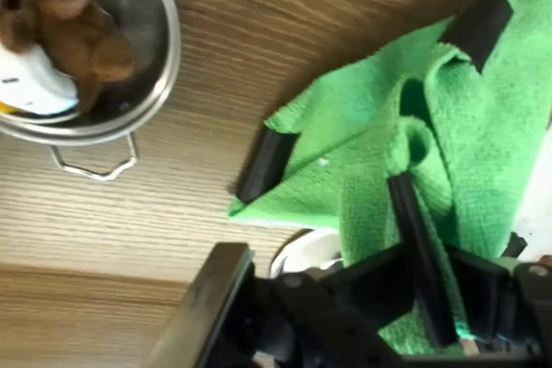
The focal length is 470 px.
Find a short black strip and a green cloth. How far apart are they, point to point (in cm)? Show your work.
Short black strip: pixel (473, 32), depth ≈ 18.1 cm
Green cloth: pixel (461, 134), depth ≈ 15.9 cm
Difference across the image ≈ 4.3 cm
Depth difference = 18.1 − 15.9 = 2.2 cm
Total distance = √(difference across the image² + depth difference²) = √(4.3² + 2.2²) = 4.8 cm
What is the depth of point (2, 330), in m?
0.309
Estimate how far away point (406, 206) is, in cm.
14.1
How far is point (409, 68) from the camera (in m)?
0.210
